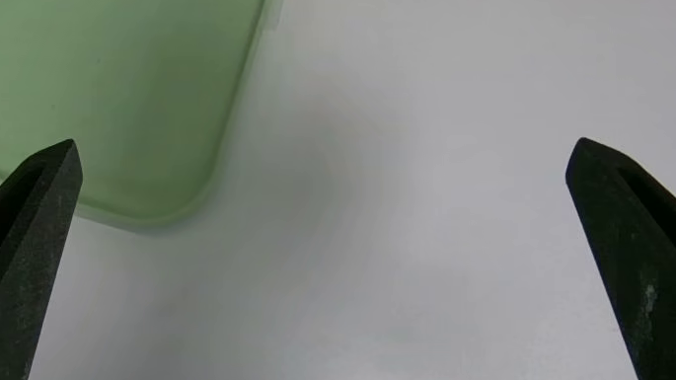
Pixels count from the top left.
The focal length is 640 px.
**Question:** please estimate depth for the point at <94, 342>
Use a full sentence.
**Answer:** The range from the camera to the point at <94, 342> is 0.278 m.

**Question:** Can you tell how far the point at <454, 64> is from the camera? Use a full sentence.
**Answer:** By my estimate, the point at <454, 64> is 0.314 m from the camera.

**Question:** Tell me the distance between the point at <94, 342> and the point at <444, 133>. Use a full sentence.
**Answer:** The point at <444, 133> lies at a distance from the point at <94, 342> of about 0.187 m.

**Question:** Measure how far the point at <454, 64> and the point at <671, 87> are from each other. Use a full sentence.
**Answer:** Measured in 3D, the distance from the point at <454, 64> to the point at <671, 87> is 0.102 m.

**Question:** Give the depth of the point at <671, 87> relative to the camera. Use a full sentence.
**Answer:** The estimated depth of the point at <671, 87> from the camera is 0.320 m.

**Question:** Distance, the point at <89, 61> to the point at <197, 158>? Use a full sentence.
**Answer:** Measured in 3D, the distance from the point at <89, 61> to the point at <197, 158> is 0.073 m.

